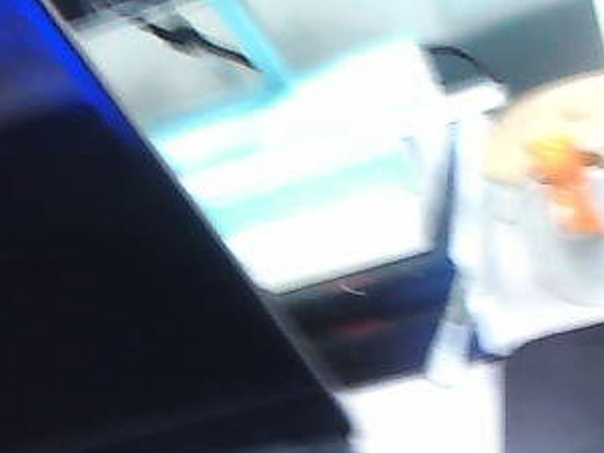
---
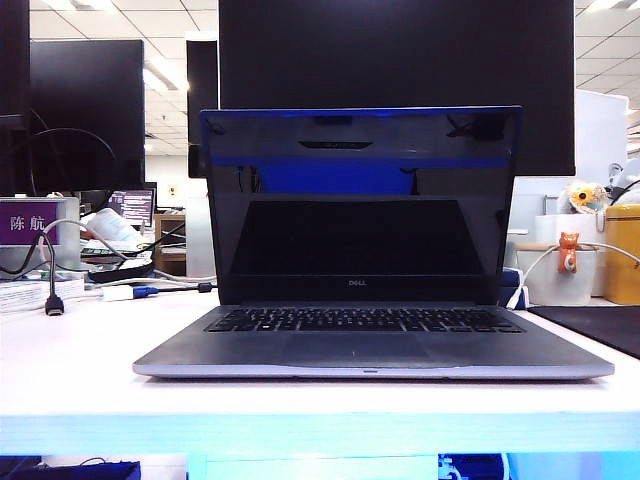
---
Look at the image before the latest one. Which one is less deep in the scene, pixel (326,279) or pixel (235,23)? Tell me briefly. Pixel (326,279) is the nearer one.
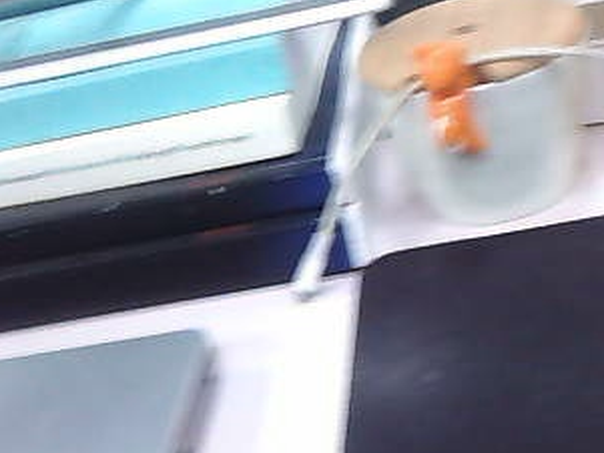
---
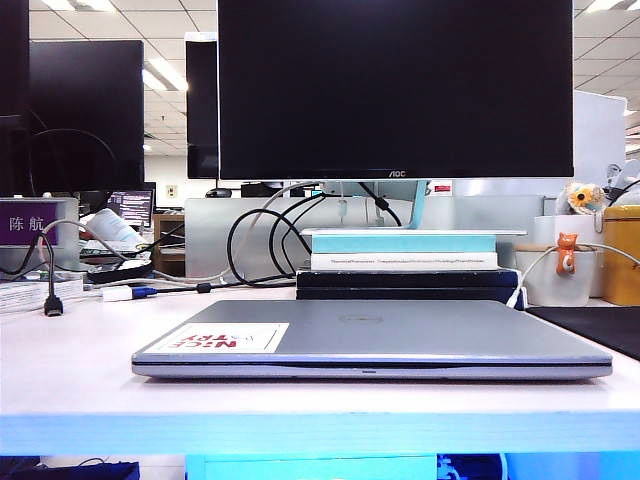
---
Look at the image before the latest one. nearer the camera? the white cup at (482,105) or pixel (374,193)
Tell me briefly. The white cup at (482,105) is nearer.
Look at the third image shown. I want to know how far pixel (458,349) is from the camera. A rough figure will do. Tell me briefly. Pixel (458,349) sits about 13 in away.
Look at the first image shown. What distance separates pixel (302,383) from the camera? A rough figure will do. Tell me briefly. It's about 14 in away.
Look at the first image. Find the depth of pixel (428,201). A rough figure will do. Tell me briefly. About 18 in.
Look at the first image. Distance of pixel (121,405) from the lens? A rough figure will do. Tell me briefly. Pixel (121,405) sits about 15 in away.
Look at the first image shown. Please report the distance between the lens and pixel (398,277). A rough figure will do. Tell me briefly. Its depth is about 17 in.
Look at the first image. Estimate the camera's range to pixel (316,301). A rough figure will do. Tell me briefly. Roughly 17 in from the viewpoint.
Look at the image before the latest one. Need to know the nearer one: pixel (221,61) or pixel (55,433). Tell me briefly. Pixel (55,433).
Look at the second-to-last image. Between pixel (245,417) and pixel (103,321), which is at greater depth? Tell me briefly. Pixel (103,321) is further.
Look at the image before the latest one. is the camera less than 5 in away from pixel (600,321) No.
